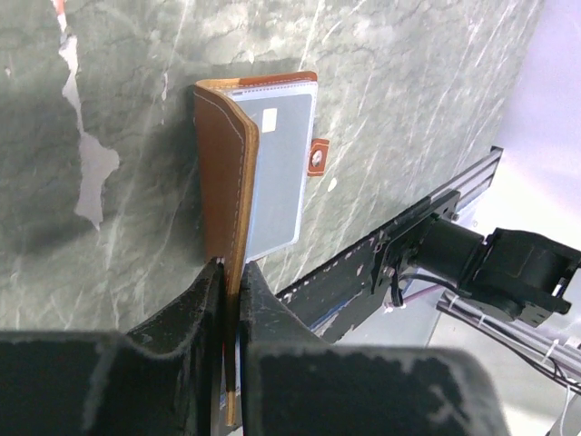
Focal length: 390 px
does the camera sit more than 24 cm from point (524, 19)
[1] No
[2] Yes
2
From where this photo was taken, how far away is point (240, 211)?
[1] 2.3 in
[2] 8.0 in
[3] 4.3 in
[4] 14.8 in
3
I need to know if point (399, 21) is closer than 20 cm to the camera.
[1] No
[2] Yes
1
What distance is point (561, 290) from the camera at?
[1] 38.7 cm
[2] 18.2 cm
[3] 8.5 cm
1
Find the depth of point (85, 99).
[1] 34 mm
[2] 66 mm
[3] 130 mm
3
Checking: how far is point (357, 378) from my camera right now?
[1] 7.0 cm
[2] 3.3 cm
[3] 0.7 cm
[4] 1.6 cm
2
